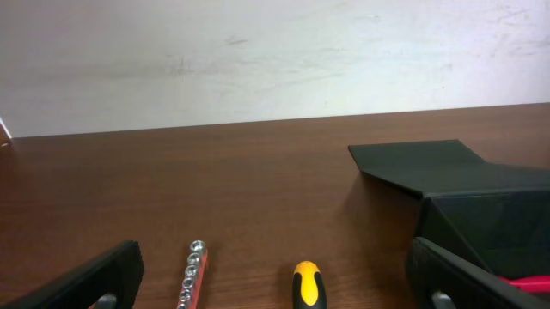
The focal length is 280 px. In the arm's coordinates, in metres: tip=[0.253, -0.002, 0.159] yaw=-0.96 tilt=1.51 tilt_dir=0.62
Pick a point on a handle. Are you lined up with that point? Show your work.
Handle: pixel (308, 287)
Going straight down, the gripper lands: below the image
Error right in the image: about 0.022 m
Error up in the image: about 0.082 m
Image right, in the arm's axes = (cos(yaw), sin(yaw)) = (cos(-0.96), sin(-0.96)) = (0.574, -0.819)
Image up, in the arm's axes = (-sin(yaw), cos(yaw)) = (0.819, 0.574)
Move = error right * image right + error up * image up = 0.022 * (0.574, -0.819) + 0.082 * (0.819, 0.574) = (0.080, 0.029) m
Target = tip + move = (0.253, -0.002) + (0.080, 0.029) = (0.333, 0.027) m
Distance to move = sqrt(0.080^2 + 0.029^2) = 0.085 m
Lined up (within 0.02 m)? 0.085 >= 0.02, so no
